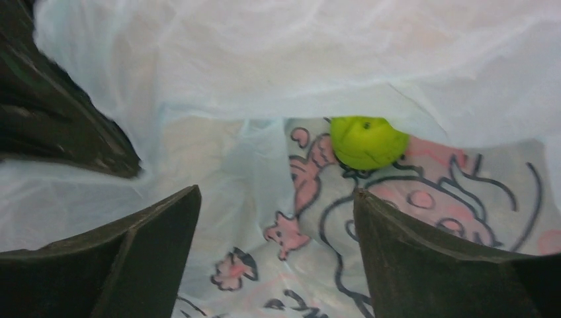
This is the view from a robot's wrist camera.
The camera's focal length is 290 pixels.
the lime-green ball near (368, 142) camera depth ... 8.5 inches
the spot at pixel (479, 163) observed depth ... 9.9 inches
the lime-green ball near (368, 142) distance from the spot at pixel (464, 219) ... 4.3 inches
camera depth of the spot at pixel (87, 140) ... 4.7 inches
